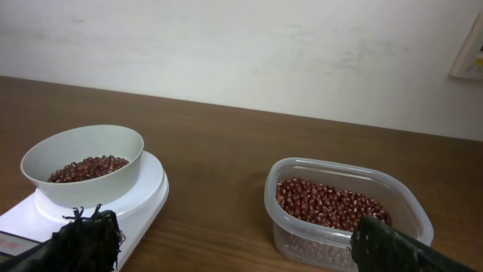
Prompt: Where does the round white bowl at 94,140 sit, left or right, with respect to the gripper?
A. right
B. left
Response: B

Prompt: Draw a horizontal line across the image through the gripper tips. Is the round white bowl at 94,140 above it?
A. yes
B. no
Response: A

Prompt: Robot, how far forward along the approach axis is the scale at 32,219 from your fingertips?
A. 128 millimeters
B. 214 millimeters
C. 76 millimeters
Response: A

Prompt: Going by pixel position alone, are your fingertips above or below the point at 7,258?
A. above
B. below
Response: A

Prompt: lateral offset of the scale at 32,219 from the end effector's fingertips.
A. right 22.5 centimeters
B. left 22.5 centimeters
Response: B

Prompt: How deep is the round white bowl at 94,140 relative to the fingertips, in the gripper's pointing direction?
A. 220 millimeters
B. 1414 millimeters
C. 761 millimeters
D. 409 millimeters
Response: A

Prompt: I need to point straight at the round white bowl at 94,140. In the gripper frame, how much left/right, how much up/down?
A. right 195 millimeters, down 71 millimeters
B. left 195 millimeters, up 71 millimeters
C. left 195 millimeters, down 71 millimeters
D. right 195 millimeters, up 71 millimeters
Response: C

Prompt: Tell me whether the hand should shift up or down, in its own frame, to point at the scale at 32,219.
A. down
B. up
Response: A

